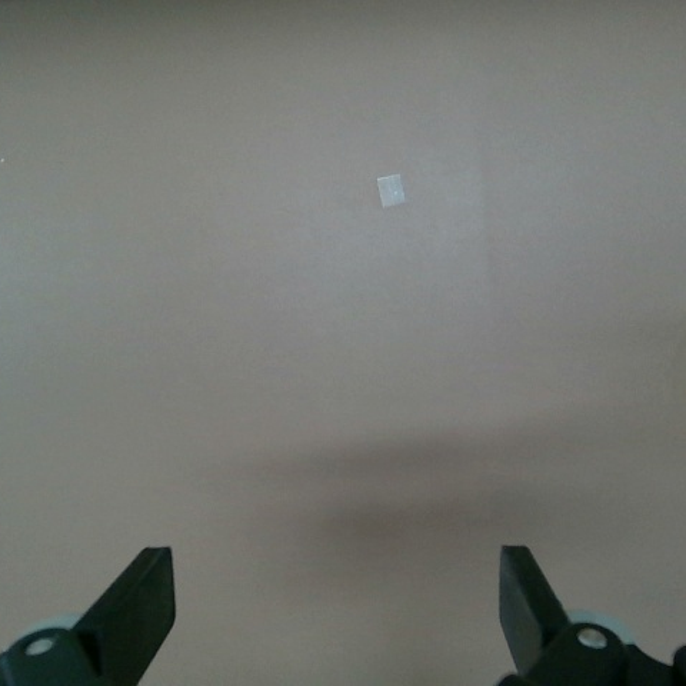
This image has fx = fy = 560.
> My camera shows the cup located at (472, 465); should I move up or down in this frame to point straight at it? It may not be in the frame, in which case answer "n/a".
n/a
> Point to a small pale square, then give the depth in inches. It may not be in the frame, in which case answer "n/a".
(392, 189), 21.7 inches
